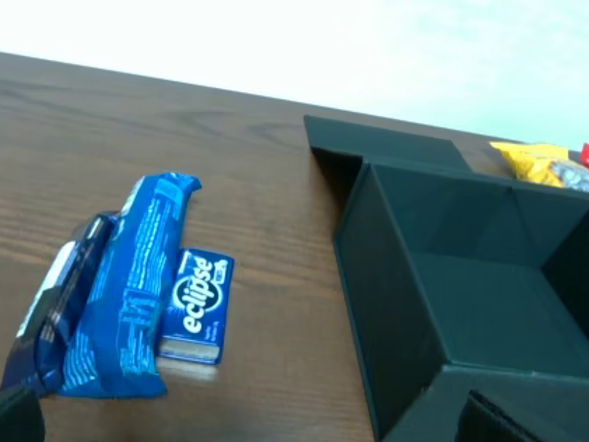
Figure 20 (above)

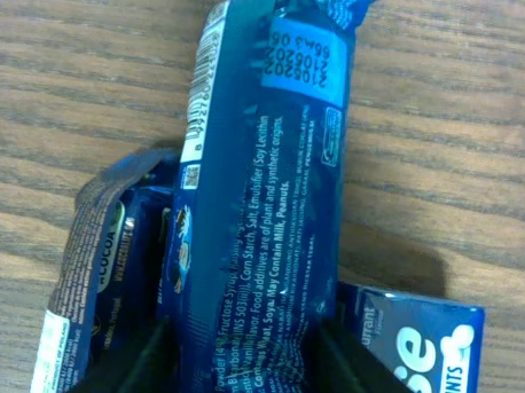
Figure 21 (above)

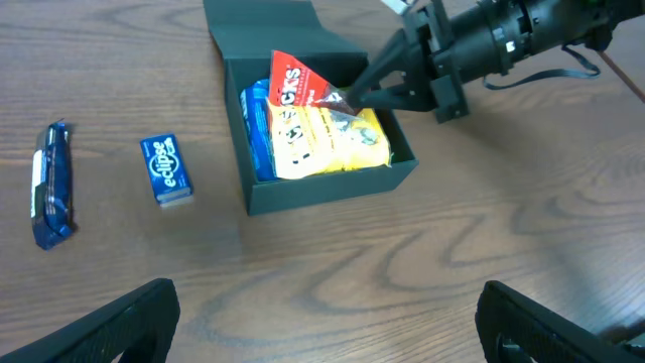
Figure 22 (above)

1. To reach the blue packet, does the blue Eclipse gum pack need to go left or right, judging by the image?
left
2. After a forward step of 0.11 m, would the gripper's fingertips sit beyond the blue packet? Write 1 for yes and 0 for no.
0
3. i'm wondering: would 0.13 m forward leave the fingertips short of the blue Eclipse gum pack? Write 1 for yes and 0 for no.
1
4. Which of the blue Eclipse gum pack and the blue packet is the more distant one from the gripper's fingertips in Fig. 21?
blue Eclipse gum pack
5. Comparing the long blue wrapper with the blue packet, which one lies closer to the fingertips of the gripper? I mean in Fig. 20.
long blue wrapper
